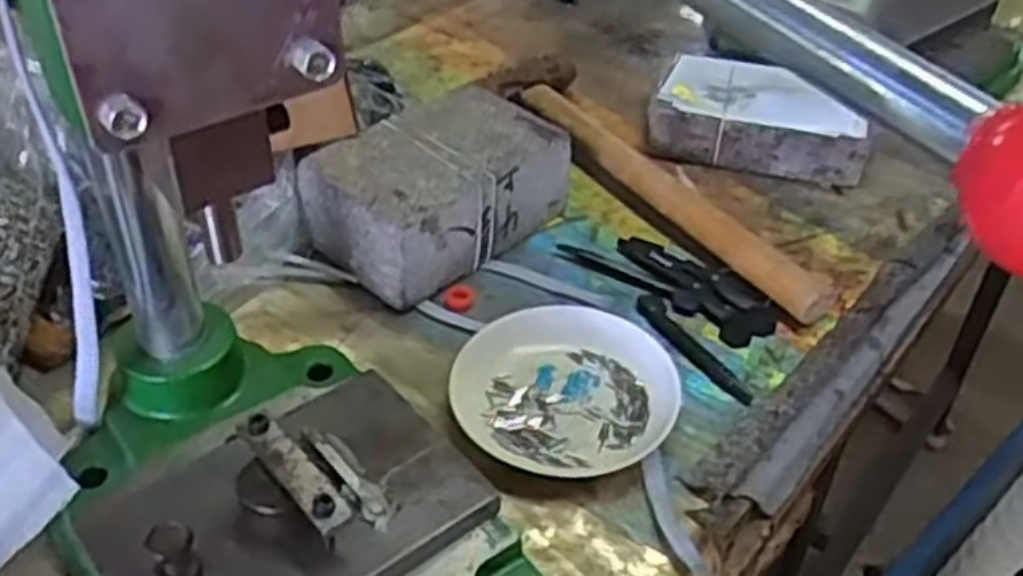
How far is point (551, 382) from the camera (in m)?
0.53
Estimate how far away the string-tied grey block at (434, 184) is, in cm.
63.6
